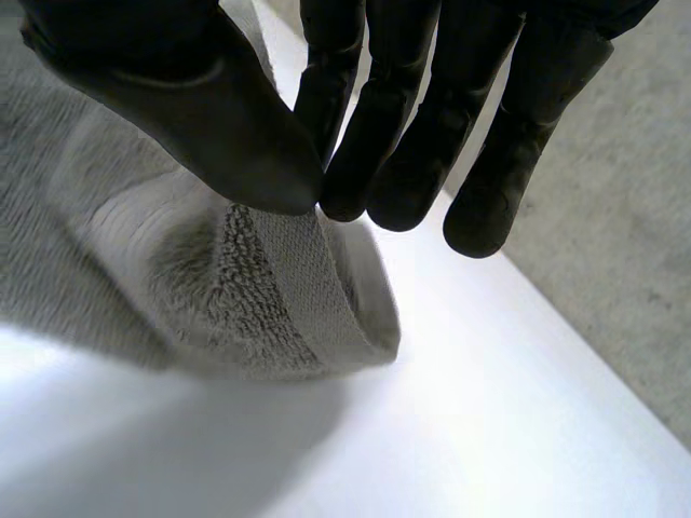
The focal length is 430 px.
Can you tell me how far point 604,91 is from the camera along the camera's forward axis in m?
0.559

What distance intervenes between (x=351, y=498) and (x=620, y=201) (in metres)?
0.551

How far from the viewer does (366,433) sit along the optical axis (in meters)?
0.233

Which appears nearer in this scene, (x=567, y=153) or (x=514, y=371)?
(x=514, y=371)

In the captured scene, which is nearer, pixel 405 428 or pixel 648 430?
pixel 405 428

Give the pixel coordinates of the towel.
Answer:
(260,292)

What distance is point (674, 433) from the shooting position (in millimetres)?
559

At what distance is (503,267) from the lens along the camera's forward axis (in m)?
0.614

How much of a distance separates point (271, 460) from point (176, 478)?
42 mm

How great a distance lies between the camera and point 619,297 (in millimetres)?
578

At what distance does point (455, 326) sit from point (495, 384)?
0.202ft

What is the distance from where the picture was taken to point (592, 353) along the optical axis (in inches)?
23.05

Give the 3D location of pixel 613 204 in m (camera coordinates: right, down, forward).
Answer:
(0.367, -0.069, 0.569)

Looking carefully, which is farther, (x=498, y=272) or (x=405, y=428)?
(x=498, y=272)

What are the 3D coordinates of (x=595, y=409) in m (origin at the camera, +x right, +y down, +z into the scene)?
(0.271, 0.165, 0.451)

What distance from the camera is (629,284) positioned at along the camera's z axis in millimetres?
569

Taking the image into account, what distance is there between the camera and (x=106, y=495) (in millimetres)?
149

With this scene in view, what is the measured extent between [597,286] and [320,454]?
1.757 feet
